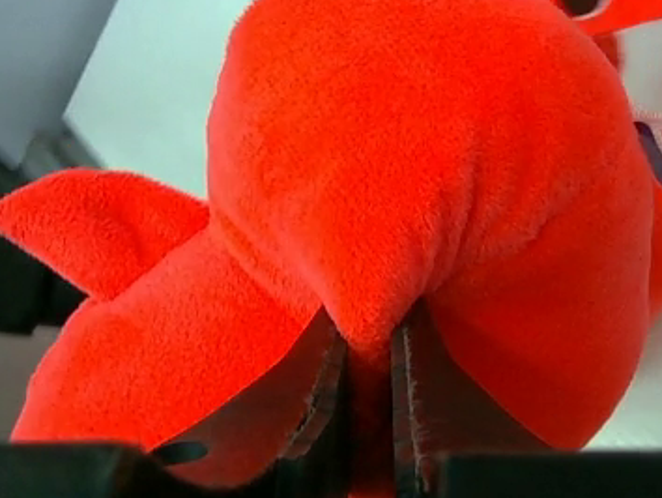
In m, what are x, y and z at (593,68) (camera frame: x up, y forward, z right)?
(0.035, 0.136, 0.050)

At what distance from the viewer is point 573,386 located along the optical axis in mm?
148

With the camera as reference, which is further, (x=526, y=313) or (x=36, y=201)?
(x=36, y=201)

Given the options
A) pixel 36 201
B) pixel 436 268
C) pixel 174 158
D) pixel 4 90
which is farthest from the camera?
pixel 4 90

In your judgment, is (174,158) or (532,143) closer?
(532,143)

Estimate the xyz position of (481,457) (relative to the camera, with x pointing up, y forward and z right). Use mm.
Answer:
(-10, 34, 7)

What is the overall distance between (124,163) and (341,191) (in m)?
0.669

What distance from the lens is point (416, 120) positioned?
125mm

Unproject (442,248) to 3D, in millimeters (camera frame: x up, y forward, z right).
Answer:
(0, 125, 19)

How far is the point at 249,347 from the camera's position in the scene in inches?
5.68

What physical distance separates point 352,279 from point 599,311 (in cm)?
5.7

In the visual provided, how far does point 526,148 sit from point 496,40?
2.1 centimetres

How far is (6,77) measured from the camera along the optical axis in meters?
0.850

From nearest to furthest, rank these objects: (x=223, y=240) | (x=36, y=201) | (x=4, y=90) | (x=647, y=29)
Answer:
1. (x=223, y=240)
2. (x=36, y=201)
3. (x=647, y=29)
4. (x=4, y=90)

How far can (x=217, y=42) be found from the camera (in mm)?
675

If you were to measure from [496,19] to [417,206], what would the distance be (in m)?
0.040

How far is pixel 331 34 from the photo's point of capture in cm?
13.2

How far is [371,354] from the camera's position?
0.111m

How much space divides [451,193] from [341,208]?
0.019 m

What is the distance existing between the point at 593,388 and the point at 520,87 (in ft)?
0.215

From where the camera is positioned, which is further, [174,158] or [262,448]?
[174,158]

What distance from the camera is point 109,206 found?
0.171 m

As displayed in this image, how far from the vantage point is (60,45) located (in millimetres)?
862
